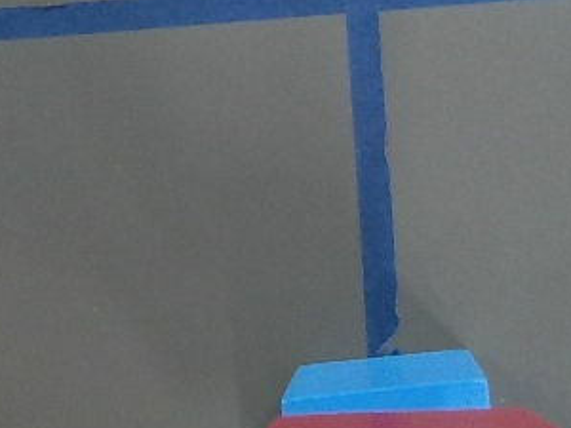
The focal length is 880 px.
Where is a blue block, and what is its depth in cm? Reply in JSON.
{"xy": [400, 392], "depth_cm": 21.2}
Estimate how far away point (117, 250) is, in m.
0.26
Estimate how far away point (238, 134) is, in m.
0.27
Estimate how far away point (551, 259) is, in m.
0.26
